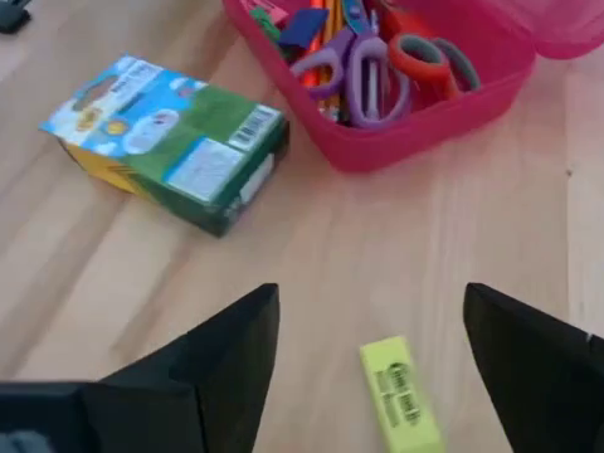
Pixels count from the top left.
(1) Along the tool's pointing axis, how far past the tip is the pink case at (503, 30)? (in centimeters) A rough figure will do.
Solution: 18
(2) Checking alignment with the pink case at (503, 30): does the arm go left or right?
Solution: right
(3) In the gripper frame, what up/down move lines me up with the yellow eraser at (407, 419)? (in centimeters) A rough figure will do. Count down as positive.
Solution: 7
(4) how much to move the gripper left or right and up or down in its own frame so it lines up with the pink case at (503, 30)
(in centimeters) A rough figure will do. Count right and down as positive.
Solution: [10, -8]
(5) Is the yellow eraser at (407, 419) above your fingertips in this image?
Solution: Nope
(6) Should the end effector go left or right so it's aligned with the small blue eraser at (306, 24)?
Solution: left
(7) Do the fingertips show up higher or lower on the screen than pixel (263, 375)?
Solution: Higher
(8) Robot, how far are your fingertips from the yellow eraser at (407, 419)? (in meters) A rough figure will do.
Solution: 0.08
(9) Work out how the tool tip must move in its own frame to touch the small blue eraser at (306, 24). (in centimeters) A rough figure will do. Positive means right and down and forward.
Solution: [-3, -9, 22]
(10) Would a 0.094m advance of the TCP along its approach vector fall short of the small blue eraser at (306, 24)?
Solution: Yep
